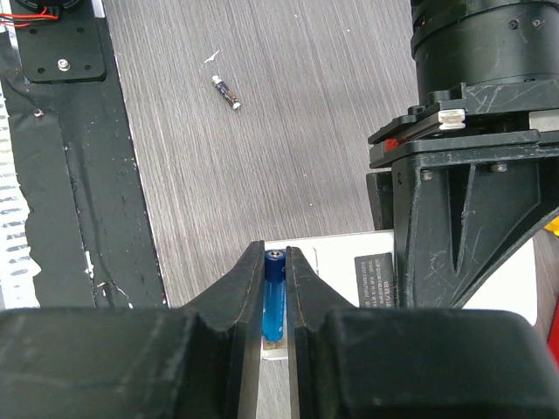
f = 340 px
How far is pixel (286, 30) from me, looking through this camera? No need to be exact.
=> 0.41 m
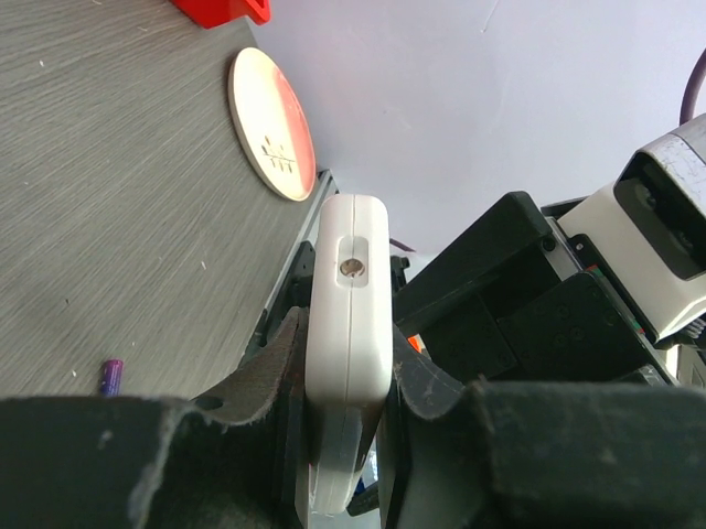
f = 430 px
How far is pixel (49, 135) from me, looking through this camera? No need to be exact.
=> 0.29 m
